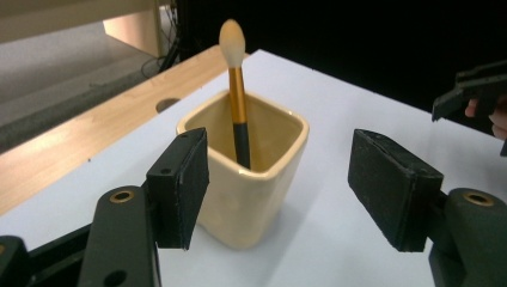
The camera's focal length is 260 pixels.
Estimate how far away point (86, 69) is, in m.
1.572
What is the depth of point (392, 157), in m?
0.081
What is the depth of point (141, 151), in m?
0.307
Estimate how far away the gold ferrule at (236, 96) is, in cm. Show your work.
True size ≈ 4.6 cm
Edge pixels: (233, 68), (240, 122)
Size in pixels = √((240 - 233)² + (122 - 68)²) = 54 px
Depth = focal length · true size / size in pixels = 260 · 4.6 / 54 = 22.1 cm
